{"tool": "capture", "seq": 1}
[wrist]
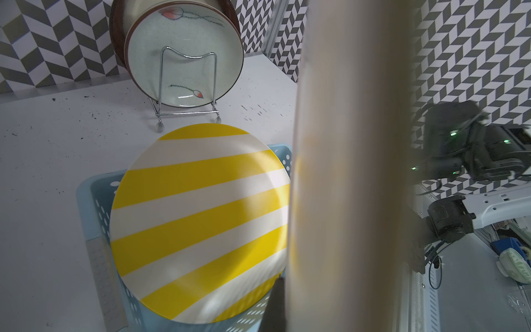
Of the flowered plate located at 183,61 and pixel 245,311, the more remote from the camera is the flowered plate located at 183,61.
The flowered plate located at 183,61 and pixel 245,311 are 37.2 centimeters apart.
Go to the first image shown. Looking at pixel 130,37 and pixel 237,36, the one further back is pixel 237,36.
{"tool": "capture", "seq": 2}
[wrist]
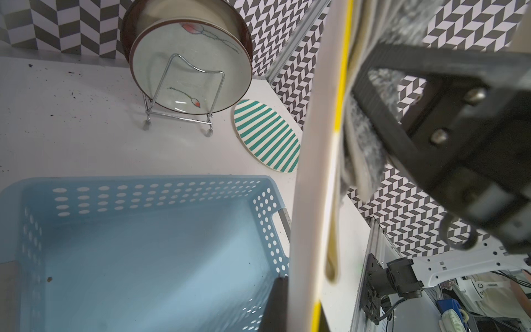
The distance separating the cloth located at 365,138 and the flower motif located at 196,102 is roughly 35.8 centimeters.
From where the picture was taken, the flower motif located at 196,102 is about 37.2 centimeters away.
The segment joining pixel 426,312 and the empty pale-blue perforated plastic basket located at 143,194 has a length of 91.0 centimeters.
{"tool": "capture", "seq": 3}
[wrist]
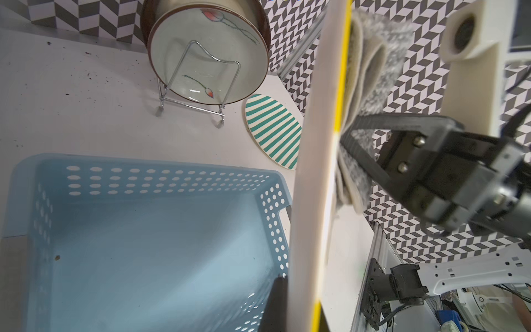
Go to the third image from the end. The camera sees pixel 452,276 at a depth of 49.2 centimeters.
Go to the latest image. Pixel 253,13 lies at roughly 28.4 centimeters from the camera.
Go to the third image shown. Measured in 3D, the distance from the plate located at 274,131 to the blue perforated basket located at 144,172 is 40.1 centimeters.
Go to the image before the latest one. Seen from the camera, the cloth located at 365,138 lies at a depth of 10.8 centimeters.
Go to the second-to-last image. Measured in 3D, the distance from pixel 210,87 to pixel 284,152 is 31.3 centimeters.
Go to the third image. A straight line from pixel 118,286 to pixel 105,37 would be 39.3 centimeters long.
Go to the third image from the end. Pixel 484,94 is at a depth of 51.4 centimeters.
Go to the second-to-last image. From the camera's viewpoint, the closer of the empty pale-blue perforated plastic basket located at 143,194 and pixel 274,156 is the empty pale-blue perforated plastic basket located at 143,194.
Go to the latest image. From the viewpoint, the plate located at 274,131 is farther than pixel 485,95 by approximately 44.6 centimeters.
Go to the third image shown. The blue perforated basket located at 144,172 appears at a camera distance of 23.0 centimeters.
